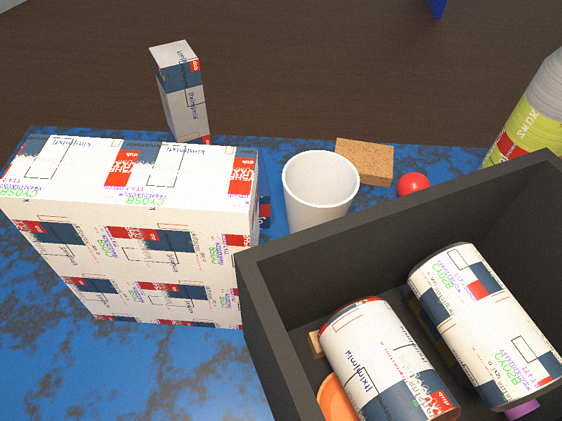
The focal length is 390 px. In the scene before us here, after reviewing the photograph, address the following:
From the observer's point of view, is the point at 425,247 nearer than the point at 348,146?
Yes

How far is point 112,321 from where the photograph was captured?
1.385 ft

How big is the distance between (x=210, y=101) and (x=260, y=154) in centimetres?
143.2

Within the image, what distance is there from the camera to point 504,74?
6.641 feet

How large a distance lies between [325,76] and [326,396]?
71.61 inches

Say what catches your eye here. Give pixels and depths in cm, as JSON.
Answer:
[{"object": "can", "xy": [485, 328], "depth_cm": 29.7}, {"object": "cup", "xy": [317, 187], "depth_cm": 48.2}, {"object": "box", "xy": [139, 223], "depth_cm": 27.3}]

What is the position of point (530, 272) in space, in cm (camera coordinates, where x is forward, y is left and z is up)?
(40.2, -25.5, -6.3)

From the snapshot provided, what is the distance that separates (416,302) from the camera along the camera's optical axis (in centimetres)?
39.7

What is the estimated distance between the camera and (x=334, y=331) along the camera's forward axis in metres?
0.337

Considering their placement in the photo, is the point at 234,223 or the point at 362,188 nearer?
the point at 234,223

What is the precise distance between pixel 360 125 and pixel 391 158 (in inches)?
49.10

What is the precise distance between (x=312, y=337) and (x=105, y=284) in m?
0.203

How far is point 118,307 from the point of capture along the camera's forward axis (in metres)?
0.393

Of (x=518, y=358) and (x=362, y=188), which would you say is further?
(x=362, y=188)

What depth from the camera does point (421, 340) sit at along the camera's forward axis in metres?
0.416

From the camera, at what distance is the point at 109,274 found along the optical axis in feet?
1.103

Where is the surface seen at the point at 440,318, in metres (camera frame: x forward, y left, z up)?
(0.324, -0.131, -0.089)

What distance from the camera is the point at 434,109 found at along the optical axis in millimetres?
1831
